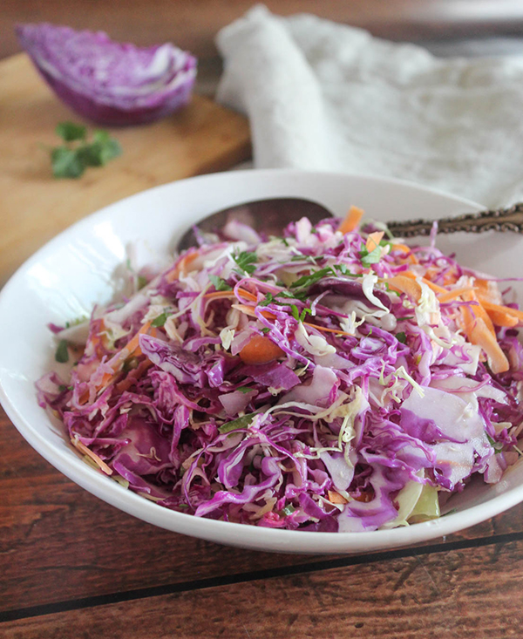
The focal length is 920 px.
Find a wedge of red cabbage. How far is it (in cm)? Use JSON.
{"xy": [109, 73], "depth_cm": 59.8}
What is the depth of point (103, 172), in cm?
55.4
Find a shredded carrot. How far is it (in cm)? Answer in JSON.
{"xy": [485, 340], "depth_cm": 38.4}
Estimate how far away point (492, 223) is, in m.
0.418
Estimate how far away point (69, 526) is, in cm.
37.2
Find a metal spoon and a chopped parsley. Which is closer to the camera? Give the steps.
Metal spoon: pixel (259, 217), depth ≈ 46.2 cm
Chopped parsley: pixel (81, 150), depth ≈ 55.0 cm
Compare the depths: 46.2 < 55.0
Closer: metal spoon
